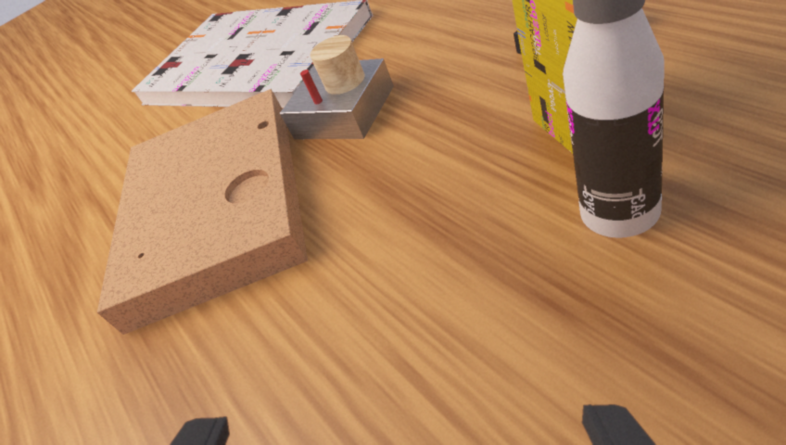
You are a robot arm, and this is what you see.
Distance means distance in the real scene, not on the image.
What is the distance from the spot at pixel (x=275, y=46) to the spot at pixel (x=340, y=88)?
about 6.7 inches
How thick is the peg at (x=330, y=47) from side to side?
about 1.4 inches
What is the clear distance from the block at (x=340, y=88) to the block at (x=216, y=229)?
about 0.2 inches
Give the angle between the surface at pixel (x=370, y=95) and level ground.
about 90°
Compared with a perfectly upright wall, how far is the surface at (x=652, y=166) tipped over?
about 0°
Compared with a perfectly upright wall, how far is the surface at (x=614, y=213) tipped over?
about 0°
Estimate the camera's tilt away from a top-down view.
about 47°
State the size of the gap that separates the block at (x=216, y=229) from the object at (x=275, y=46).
about 0.3 inches
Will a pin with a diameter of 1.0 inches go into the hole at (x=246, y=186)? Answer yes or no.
yes
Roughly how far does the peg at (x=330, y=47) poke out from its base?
about 1.3 inches
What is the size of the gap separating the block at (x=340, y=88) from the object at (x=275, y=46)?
about 0.6 inches
